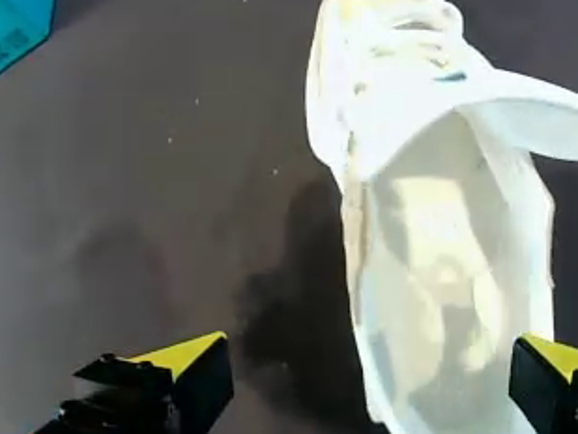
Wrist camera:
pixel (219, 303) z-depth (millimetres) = 247
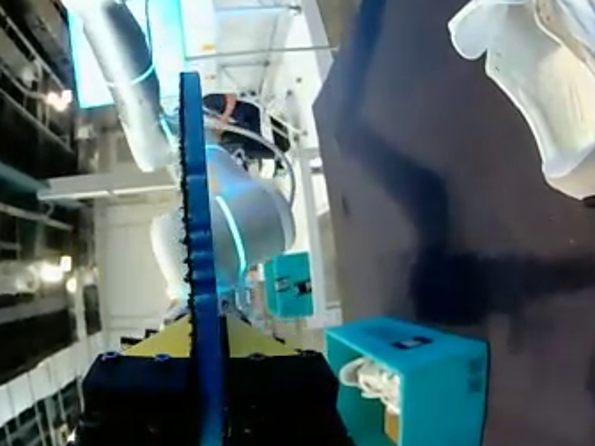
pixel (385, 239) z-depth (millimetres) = 774
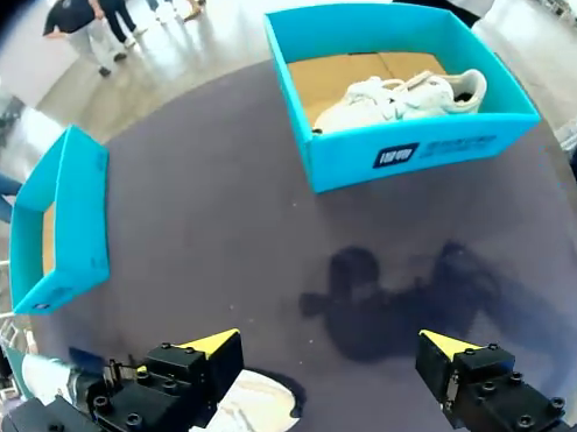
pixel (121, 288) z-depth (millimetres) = 364
